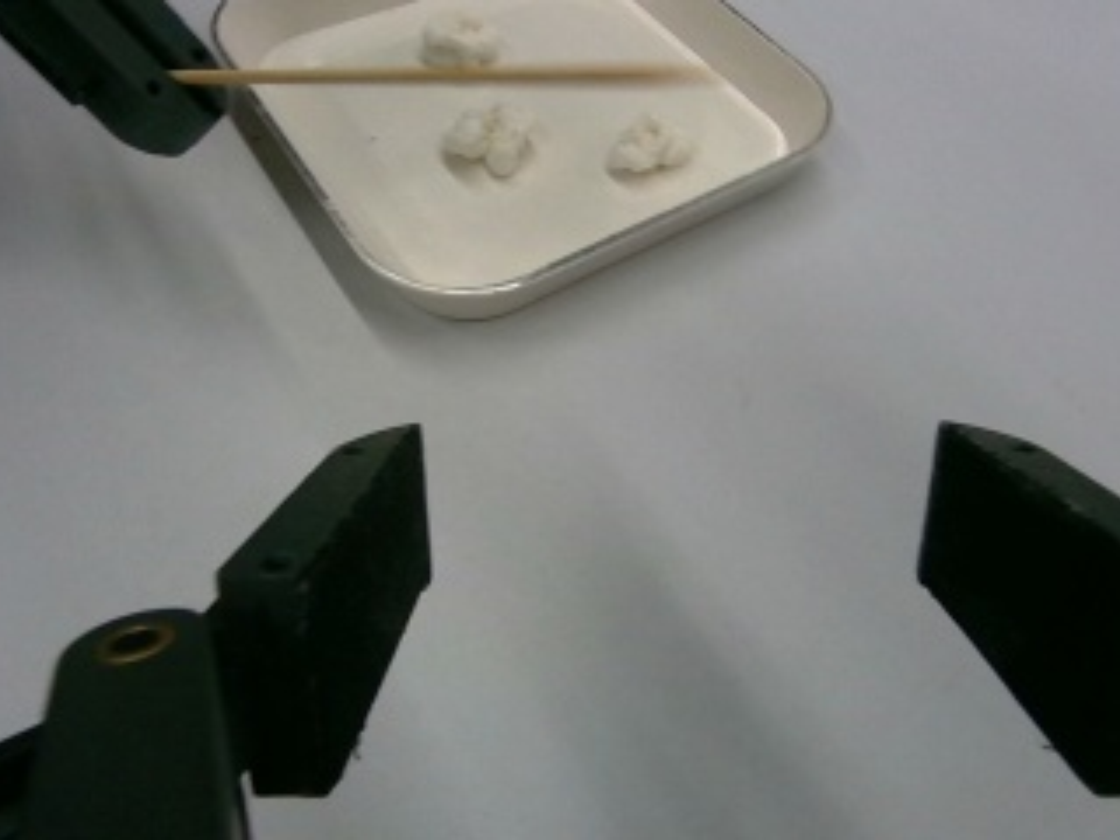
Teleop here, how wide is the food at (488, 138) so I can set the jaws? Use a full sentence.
The food at (488, 138) is approximately 2.1 cm in width.
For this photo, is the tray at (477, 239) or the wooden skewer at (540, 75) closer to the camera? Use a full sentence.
In the comparison between the tray at (477, 239) and the wooden skewer at (540, 75), the closer to the camera is the tray.
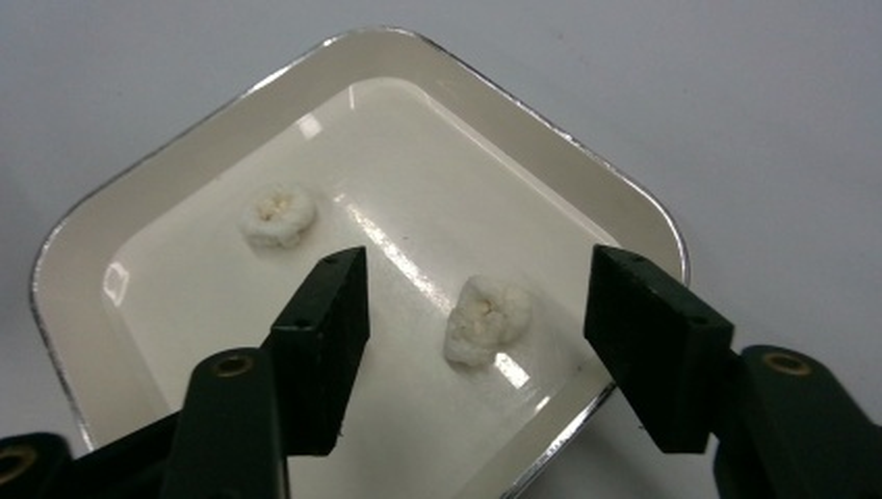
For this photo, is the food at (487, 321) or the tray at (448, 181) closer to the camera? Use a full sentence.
In the comparison between the food at (487, 321) and the tray at (448, 181), the closer to the camera is the food.
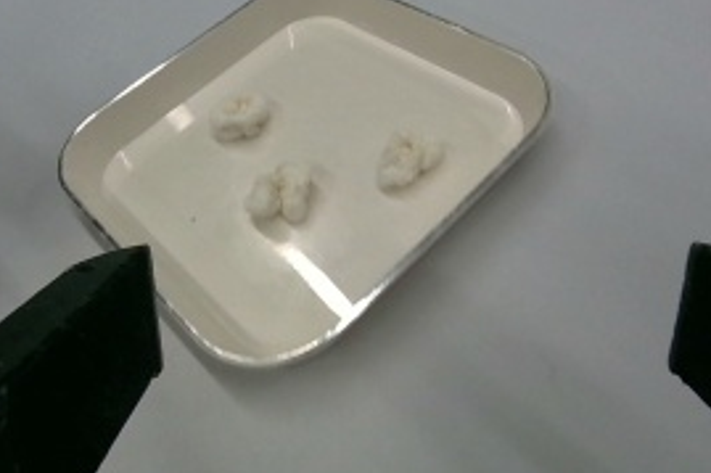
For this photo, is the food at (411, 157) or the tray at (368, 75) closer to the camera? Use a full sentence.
In the comparison between the food at (411, 157) and the tray at (368, 75), the closer to the camera is the food.
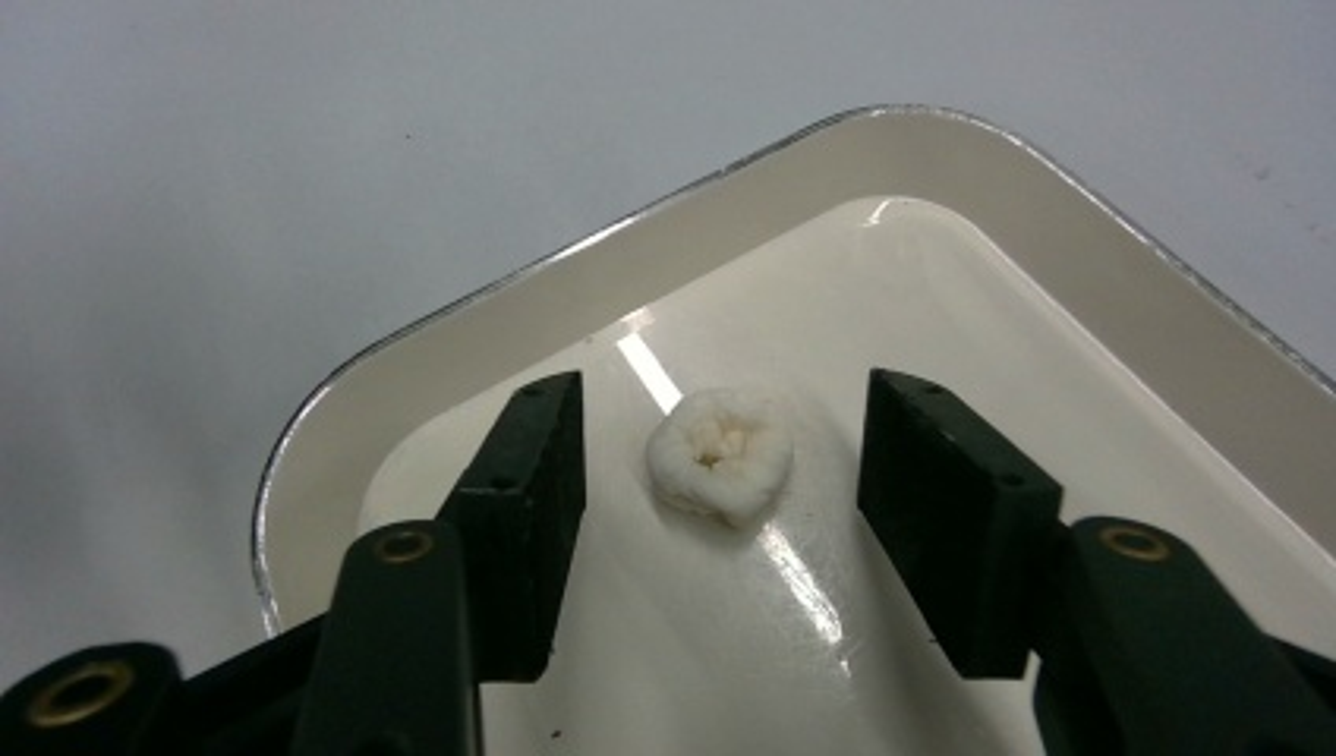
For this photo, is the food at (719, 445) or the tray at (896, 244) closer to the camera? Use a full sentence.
In the comparison between the food at (719, 445) and the tray at (896, 244), the closer to the camera is the food.
